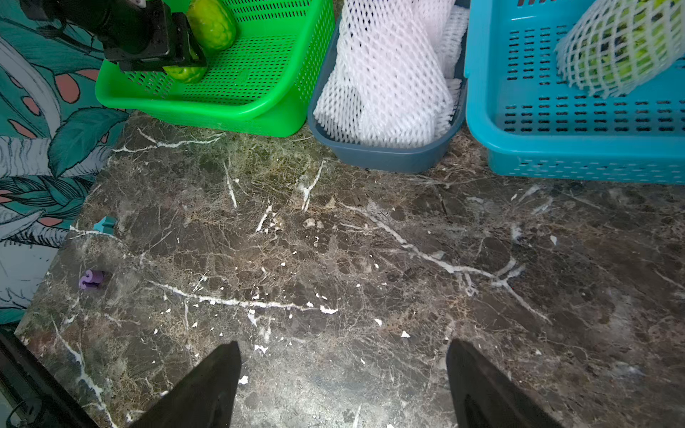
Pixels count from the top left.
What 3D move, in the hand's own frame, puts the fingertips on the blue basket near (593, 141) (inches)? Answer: The hand-frame displacement from the fingertips to the blue basket near (593, 141) is 6.0 inches to the right, 2.5 inches up and 3.5 inches forward.
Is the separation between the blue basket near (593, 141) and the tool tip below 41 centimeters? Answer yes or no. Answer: yes
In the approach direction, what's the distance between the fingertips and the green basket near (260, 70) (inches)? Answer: The gripper's remaining advance to be level with the green basket near (260, 70) is 16.0 inches.
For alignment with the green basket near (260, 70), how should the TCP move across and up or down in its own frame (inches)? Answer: The in-plane displacement from the gripper axis to the green basket near (260, 70) amounts to 5.4 inches to the left and 4.6 inches up.
